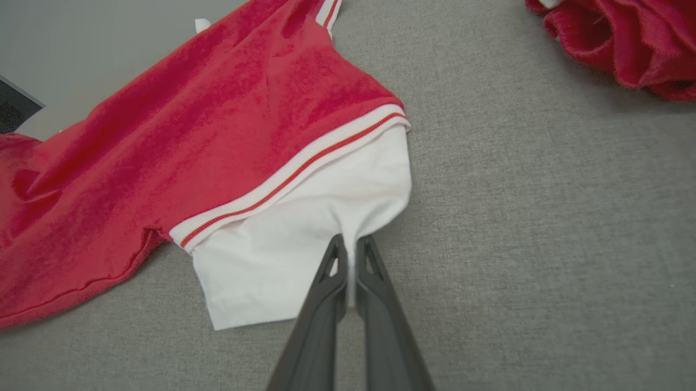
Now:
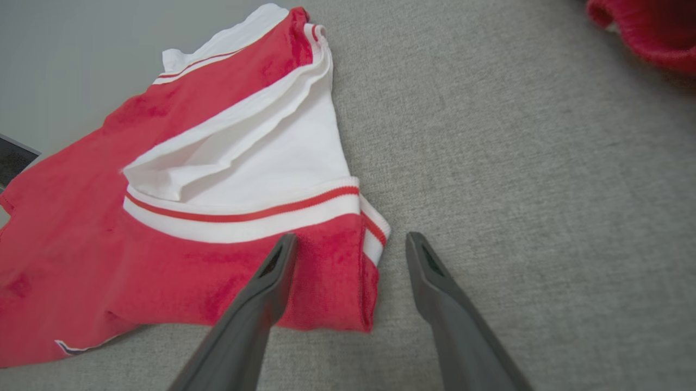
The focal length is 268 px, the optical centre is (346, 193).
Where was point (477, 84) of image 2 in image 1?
[462, 67]
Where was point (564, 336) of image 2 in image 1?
[496, 215]
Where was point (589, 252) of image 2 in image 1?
[518, 170]
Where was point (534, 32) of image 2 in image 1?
[507, 37]
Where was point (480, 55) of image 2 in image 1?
[468, 47]
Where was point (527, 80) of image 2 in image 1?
[497, 67]
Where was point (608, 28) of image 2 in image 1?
[556, 38]
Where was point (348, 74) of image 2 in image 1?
[368, 51]
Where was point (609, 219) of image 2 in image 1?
[534, 152]
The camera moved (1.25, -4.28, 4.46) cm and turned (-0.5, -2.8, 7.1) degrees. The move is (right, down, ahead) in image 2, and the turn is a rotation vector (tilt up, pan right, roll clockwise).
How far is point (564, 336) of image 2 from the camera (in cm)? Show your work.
Same point in image 1: (496, 215)
Lens distortion: too large to triangulate
Depth ≈ 7.7 cm
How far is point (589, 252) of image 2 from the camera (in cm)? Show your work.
Same point in image 1: (518, 170)
Lens distortion: too large to triangulate
Depth ≈ 8.3 cm
